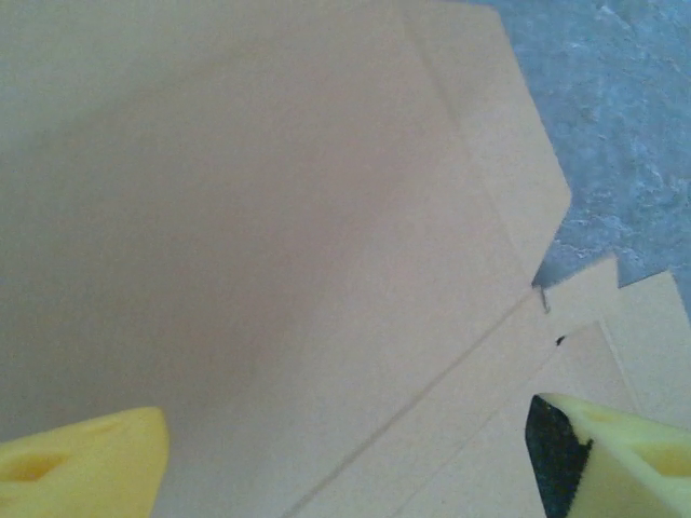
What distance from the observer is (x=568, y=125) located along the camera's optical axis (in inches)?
9.66

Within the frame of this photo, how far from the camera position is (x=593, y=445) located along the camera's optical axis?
0.07m

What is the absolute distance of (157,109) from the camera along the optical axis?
13.8cm

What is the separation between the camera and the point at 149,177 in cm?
13.7

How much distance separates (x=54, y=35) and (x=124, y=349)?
0.10m

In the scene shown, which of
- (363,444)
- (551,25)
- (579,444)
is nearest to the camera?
(579,444)

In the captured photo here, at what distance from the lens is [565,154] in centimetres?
24.4

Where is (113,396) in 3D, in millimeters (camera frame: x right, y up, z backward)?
(-70, -43, -131)

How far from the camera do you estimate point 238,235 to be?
15.1 cm

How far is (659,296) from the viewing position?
295 mm

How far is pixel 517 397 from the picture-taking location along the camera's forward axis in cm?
22.3

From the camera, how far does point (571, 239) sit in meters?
0.25

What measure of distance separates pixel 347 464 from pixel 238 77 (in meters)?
0.15

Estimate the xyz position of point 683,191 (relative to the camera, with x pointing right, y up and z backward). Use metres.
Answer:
(0.257, 0.051, -0.314)

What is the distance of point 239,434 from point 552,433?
107mm

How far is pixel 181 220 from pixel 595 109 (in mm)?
253

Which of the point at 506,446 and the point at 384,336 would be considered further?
the point at 506,446

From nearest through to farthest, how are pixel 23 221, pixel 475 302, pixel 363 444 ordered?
1. pixel 23 221
2. pixel 363 444
3. pixel 475 302

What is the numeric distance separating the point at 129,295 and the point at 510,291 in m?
0.18

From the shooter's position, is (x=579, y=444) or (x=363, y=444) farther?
(x=363, y=444)

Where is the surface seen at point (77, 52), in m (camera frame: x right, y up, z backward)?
(-0.079, 0.063, -0.127)

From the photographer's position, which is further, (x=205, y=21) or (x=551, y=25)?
(x=551, y=25)

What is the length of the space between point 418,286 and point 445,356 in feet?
0.12
